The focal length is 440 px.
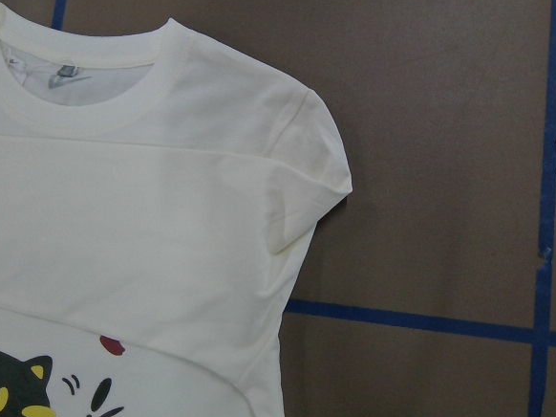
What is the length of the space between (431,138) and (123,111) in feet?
0.794

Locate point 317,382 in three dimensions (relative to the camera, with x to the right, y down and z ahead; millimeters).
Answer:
(28, 123, 314)

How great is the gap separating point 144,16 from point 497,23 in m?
0.278

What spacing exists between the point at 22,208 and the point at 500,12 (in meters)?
0.401

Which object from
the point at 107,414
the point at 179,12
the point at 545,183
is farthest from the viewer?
the point at 179,12

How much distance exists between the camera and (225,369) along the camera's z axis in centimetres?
32.1

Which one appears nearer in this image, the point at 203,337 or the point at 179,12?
the point at 203,337

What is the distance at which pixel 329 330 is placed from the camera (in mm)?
317

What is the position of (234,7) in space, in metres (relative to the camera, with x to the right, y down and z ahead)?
(-0.035, -0.163, 0.356)

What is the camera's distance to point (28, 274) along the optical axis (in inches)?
13.86

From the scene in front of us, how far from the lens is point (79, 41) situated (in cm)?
37.3

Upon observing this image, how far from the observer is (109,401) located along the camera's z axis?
33.0 centimetres

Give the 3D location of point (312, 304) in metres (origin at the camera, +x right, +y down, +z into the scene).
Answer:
(0.025, 0.070, 0.320)

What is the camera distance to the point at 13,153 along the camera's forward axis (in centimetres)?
36.9

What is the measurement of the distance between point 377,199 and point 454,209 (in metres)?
0.054

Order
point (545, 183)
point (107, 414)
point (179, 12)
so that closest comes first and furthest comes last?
point (545, 183)
point (107, 414)
point (179, 12)

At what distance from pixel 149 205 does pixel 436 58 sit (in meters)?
0.244

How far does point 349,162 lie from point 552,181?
0.142 metres

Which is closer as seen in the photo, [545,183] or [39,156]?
[545,183]

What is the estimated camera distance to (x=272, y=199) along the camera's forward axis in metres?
0.333

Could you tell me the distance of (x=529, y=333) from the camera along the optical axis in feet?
0.972

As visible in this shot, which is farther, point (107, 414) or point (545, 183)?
point (107, 414)

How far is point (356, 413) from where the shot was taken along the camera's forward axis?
307 mm
